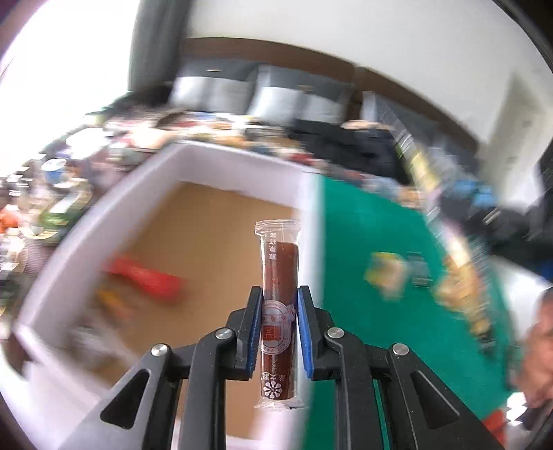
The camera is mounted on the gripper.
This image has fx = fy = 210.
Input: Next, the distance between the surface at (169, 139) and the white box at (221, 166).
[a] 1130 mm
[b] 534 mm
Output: b
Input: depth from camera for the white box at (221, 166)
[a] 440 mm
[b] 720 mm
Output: a
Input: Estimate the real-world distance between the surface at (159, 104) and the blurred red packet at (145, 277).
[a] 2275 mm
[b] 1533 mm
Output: b
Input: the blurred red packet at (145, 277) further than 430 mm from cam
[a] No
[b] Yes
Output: a
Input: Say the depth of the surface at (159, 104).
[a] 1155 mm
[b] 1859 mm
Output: a
